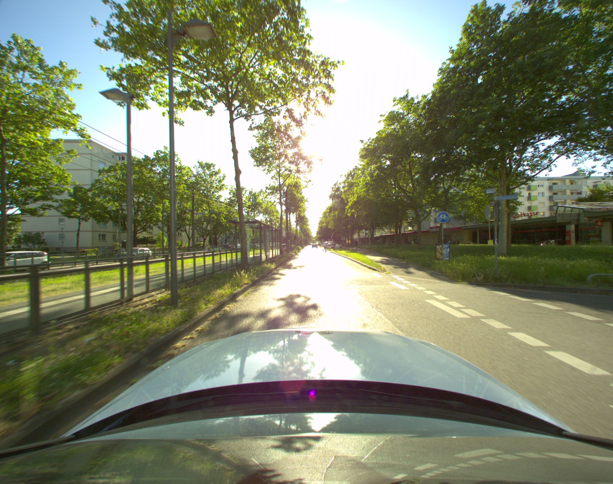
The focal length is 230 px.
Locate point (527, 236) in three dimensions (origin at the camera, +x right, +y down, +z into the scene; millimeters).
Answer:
(31673, -646, 33526)

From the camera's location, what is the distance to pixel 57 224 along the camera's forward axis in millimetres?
41244

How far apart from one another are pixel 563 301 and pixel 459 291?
2.13 m

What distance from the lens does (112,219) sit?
114 feet

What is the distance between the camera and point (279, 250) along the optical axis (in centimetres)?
2106

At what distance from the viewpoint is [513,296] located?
6.05m

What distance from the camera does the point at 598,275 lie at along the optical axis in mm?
7319

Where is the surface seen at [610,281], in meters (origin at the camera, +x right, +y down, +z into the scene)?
(9.32, 1.26, 7.13)

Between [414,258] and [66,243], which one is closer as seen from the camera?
[414,258]

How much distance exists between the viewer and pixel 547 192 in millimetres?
64137

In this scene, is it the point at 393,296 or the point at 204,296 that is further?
the point at 393,296

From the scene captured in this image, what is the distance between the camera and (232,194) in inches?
1839

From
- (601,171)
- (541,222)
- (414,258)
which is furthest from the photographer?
(541,222)

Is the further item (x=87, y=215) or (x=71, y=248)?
(x=71, y=248)

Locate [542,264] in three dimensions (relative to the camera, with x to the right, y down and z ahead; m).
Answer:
(9.22, 0.92, 9.14)

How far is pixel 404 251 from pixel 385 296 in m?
16.7

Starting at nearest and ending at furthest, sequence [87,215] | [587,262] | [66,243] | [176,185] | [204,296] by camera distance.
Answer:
[176,185] < [204,296] < [587,262] < [87,215] < [66,243]

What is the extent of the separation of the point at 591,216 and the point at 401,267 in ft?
93.2

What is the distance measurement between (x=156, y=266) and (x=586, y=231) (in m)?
45.0

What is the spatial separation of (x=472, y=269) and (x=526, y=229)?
36.3m

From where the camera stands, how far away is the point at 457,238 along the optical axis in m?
48.8

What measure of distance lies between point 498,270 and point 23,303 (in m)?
14.7

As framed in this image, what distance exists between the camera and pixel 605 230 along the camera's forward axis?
986 inches
